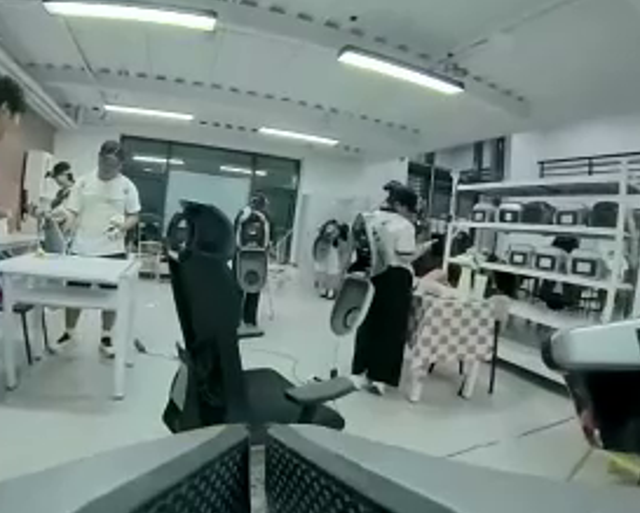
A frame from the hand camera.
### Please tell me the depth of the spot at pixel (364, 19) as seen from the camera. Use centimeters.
257.0 centimeters

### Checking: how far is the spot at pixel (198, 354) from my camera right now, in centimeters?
104.3 centimeters

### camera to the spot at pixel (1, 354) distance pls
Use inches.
73.2 inches

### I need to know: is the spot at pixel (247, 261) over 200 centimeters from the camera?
Yep

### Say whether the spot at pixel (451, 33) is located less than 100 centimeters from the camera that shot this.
Nope

